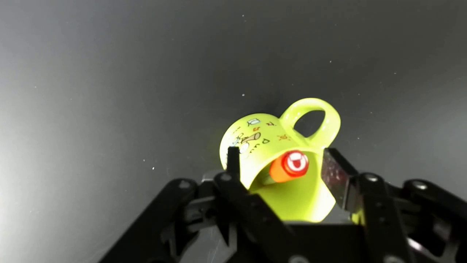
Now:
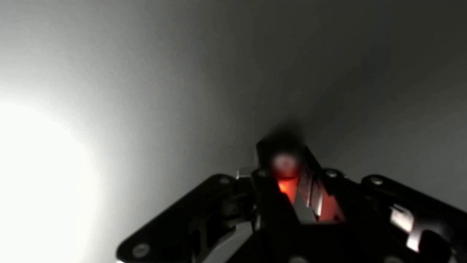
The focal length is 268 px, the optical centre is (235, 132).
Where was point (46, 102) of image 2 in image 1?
out of view
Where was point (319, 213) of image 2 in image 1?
on the gripper
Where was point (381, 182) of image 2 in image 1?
on the gripper
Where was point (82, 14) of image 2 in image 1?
out of view
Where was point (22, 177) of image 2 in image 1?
out of view
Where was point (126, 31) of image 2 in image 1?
out of view
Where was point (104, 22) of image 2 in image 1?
out of view
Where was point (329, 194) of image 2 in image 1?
on the gripper
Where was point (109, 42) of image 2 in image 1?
out of view
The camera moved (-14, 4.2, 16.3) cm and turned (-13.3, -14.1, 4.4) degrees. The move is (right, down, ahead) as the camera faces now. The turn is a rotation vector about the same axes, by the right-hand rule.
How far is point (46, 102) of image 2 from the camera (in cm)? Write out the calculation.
Same point in image 1: out of view, so can't triangulate
Depth ≈ 14.8 cm
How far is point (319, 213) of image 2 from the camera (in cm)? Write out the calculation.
Same point in image 1: it moves with the camera, so can't triangulate
Depth ≈ 12.9 cm
